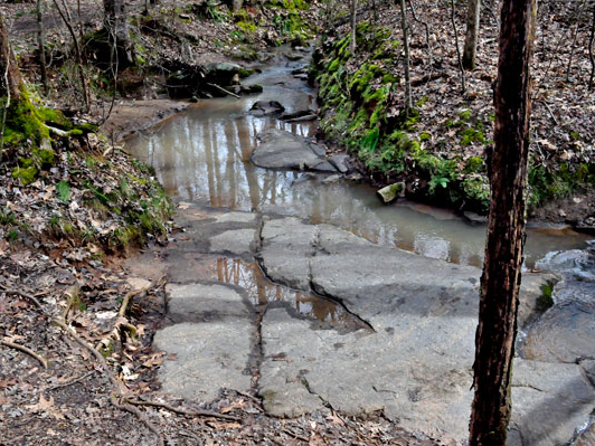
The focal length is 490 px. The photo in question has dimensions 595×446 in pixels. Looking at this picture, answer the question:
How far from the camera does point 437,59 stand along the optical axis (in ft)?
45.6

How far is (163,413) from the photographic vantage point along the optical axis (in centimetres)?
451

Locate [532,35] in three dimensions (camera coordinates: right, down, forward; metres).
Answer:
(1.42, -1.13, 2.97)

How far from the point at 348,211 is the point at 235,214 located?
236cm

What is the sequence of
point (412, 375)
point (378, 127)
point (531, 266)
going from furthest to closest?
1. point (378, 127)
2. point (531, 266)
3. point (412, 375)

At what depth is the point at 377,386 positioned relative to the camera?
5148mm

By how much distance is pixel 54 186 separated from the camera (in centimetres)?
722

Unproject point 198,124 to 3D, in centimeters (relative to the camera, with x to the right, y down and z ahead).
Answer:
(-329, -327, 1641)

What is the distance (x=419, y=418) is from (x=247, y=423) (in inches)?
65.1

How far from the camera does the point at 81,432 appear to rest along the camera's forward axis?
3.97 m

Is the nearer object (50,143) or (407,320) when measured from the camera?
(407,320)

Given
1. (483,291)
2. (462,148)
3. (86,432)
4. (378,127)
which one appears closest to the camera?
(483,291)

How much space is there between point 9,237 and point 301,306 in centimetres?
382

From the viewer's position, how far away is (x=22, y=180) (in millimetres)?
6934

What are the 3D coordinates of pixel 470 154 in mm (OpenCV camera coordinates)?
(3594, -1419, 10281)

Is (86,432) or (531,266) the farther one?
(531,266)

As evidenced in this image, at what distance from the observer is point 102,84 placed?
17.0 m

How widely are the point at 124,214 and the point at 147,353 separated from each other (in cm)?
299

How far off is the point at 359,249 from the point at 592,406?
3.96 m

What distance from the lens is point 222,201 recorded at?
36.0ft

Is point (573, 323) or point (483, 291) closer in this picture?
point (483, 291)

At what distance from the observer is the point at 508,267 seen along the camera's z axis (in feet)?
10.6

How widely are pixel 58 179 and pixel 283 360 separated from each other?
175 inches
